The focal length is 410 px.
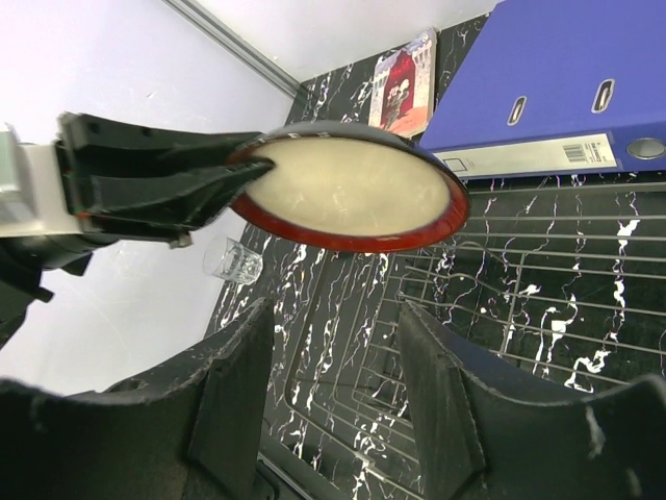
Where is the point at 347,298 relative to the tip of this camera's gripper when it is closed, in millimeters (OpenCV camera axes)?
(16, 46, 456)

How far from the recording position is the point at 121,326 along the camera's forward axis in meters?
0.779

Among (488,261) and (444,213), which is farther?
(488,261)

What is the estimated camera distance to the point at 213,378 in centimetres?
8.1

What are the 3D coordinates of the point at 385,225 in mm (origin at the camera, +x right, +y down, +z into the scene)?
(45, -27, 382)

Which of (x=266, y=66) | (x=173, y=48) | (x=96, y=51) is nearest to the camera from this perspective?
(x=96, y=51)

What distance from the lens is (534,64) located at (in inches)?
17.59

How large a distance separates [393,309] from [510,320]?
0.512ft

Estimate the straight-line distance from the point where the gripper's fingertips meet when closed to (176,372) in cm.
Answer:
7.4

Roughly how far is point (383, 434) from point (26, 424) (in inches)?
19.50

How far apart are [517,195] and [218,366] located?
1.502ft

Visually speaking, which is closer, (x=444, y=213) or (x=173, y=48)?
(x=444, y=213)

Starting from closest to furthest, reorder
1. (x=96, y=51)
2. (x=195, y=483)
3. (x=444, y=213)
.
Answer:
(x=195, y=483) → (x=444, y=213) → (x=96, y=51)

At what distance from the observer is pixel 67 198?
0.799 feet

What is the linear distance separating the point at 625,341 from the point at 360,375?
0.990 feet

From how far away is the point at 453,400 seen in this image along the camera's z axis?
0.078 meters

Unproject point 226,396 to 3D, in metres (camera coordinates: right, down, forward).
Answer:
(-0.024, 0.031, 0.089)

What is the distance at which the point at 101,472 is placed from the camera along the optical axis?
0.049 m

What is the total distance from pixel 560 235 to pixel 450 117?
0.190 m

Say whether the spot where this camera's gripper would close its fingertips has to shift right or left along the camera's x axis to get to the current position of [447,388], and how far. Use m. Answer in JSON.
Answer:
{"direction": "right", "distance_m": 0.024}

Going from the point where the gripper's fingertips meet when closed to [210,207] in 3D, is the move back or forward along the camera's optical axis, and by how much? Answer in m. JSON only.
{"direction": "forward", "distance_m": 0.163}

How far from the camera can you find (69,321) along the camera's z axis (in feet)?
2.372

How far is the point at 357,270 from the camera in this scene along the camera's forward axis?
0.612m

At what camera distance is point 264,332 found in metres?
0.132

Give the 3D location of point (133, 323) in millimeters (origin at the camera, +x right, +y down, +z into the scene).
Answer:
(-398, 135, 793)

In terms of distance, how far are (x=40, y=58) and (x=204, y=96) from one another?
27.8 centimetres

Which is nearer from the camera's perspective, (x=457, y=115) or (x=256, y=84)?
(x=457, y=115)
